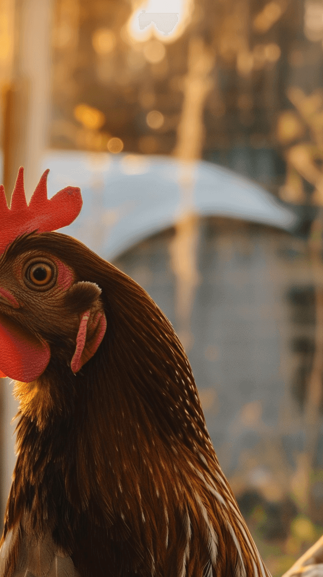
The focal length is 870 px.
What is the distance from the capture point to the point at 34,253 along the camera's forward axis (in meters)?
1.42

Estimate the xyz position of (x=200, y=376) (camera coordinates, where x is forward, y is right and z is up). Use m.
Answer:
(6.08, 0.27, -0.61)

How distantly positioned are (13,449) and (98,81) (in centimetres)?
414

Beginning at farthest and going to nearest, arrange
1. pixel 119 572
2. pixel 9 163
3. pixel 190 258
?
1. pixel 190 258
2. pixel 9 163
3. pixel 119 572

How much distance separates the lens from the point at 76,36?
7.47 m

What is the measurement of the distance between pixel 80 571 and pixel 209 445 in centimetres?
33

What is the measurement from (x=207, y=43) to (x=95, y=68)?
1181 mm

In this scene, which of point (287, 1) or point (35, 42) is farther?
point (287, 1)

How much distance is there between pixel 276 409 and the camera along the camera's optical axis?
20.3 ft

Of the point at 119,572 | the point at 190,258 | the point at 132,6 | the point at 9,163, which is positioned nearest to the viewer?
the point at 119,572

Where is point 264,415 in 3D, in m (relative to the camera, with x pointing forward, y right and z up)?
(6.14, 0.71, -0.89)

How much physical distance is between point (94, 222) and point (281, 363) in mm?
1755

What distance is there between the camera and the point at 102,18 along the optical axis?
24.1ft

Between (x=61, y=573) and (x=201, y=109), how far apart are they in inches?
221

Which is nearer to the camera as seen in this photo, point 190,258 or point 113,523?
point 113,523

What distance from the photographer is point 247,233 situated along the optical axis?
243 inches

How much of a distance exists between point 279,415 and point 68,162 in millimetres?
2442

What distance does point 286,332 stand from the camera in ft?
20.4

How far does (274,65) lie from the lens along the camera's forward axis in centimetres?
655

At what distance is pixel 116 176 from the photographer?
641 centimetres

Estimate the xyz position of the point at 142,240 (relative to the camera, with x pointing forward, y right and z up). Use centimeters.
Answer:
(582, -13, 32)

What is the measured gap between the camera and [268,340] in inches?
245

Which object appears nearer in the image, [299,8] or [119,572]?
[119,572]
